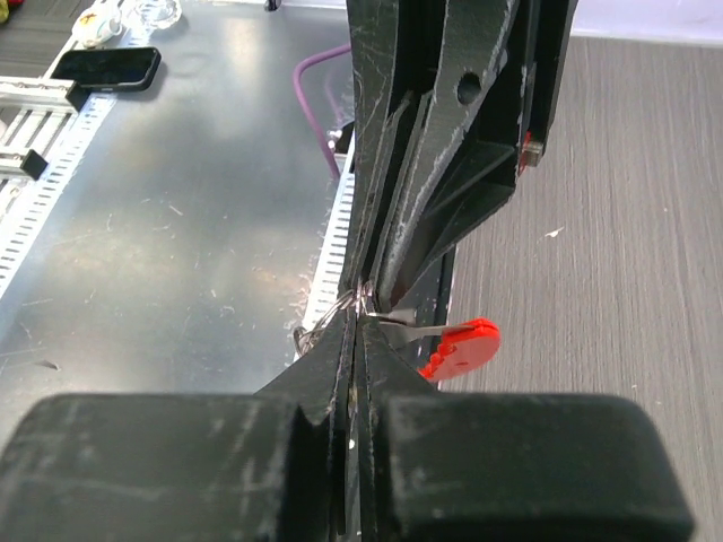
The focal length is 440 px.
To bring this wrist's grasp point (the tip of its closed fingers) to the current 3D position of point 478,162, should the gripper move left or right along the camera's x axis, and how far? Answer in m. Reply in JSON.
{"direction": "right", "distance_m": 0.047}

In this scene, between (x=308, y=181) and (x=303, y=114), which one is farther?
(x=303, y=114)

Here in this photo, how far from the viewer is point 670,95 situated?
54.1cm

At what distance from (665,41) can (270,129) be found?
0.54 meters

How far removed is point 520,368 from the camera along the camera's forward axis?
0.41 m

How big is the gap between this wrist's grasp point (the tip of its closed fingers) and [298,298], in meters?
0.31

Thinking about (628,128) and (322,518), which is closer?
(322,518)

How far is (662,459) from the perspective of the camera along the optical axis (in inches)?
1.28

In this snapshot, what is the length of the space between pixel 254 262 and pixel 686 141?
1.682 ft

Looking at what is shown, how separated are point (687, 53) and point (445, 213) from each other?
0.62 meters

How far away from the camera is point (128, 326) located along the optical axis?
1.477 feet

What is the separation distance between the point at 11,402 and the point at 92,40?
1.665 ft

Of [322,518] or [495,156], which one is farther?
[495,156]

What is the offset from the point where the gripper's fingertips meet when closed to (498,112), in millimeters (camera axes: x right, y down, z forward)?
(53, -76, 12)

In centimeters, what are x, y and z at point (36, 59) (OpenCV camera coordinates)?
(-48.5, -31.4, 65.0)

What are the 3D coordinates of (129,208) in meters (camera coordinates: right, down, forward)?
(-0.274, -0.073, 0.514)

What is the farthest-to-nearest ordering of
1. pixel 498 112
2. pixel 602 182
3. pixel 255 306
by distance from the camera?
pixel 602 182
pixel 255 306
pixel 498 112

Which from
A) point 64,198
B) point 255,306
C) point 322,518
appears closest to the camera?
point 322,518

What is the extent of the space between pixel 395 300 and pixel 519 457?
0.13 metres

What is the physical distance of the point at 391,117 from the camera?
155 millimetres

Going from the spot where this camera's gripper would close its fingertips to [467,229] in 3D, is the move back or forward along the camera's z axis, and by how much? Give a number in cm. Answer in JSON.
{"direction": "forward", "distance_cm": 3.4}

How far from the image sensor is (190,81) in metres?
0.60

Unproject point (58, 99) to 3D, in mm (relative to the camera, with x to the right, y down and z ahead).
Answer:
(-402, -225, 577)

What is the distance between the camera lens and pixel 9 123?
23.33 inches

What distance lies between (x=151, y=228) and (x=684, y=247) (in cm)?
57.3

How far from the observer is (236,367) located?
0.42m

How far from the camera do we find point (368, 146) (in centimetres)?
15.6
